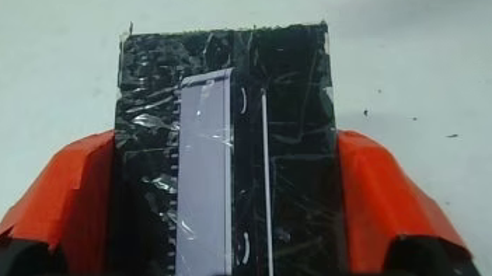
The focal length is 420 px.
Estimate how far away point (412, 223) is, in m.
0.08
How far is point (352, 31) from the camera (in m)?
0.21
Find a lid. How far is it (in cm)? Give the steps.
Location: (223, 112)
Edges: (114, 172), (338, 159)
Size in the image = sqrt((338 - 114)**2 + (172 - 159)**2) = 224 px
Actual size ~ 5.9 cm
Distance = focal length * actual size / size in the image = 420 * 5.9 / 224 = 11.1 cm
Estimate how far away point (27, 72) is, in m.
0.23
